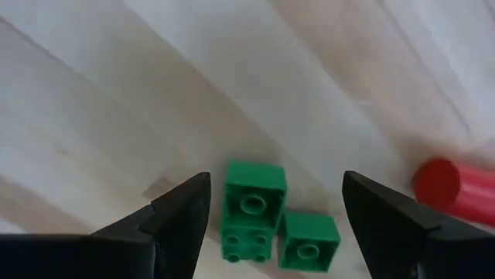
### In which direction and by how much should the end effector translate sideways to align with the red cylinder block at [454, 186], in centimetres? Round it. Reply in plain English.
The lateral shift required before the jaws line up with the red cylinder block at [454, 186] is 9cm right.

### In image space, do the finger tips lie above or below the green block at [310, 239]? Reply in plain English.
The finger tips appear above the green block at [310, 239] in the photo.

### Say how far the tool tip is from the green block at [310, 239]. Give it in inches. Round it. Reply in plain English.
The green block at [310, 239] lies roughly 2in from the fingertips.

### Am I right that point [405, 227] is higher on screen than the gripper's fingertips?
No.

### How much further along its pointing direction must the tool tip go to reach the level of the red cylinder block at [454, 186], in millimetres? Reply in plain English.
Looking down the gripper's axis, the fingertips are behind the red cylinder block at [454, 186] by 15mm.

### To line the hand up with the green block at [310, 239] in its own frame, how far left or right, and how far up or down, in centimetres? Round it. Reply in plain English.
Aligning the claw with the green block at [310, 239] in the end effector's frame takes 2cm right and 5cm down.

